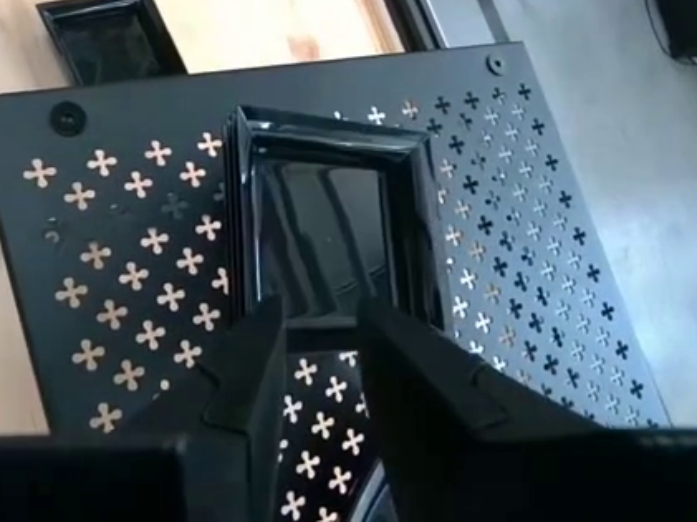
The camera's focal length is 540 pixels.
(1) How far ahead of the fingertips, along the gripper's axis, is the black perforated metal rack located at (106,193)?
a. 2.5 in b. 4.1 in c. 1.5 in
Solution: c.
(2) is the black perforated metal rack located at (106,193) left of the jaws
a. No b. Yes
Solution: b.
